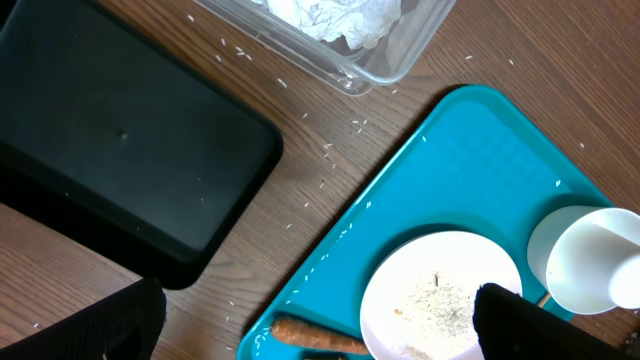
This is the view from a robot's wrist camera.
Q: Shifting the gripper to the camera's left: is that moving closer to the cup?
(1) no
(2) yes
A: (1)
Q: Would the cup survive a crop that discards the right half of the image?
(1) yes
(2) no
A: (2)
